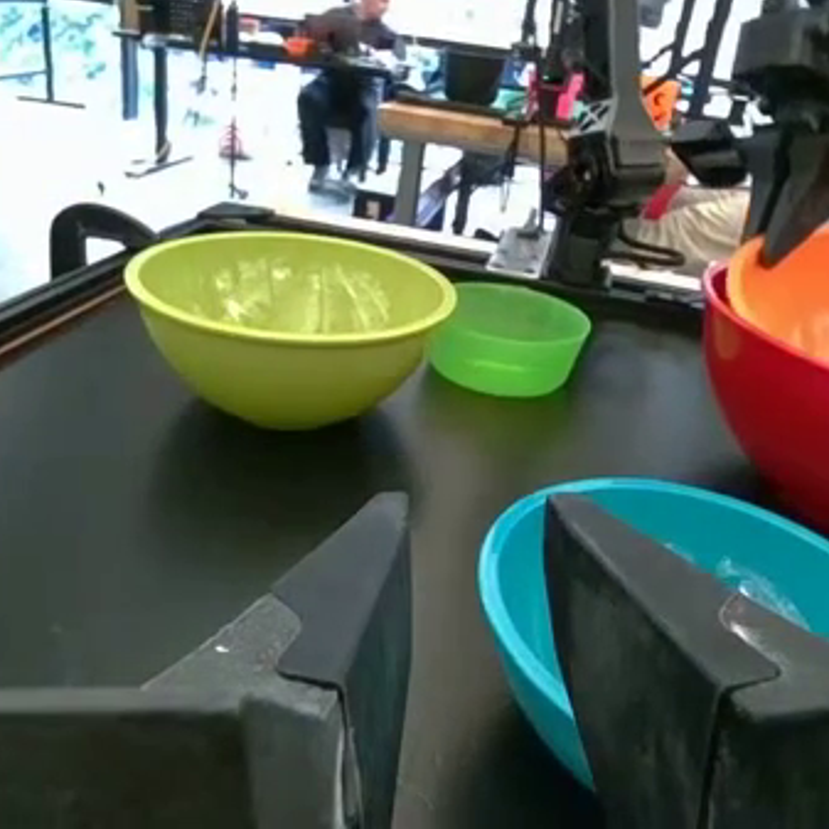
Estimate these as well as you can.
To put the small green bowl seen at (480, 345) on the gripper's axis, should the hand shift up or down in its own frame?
Down
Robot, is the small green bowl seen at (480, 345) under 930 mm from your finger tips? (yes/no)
Yes
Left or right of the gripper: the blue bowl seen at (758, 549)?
Right
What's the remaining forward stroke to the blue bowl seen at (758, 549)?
Roughly 18 cm
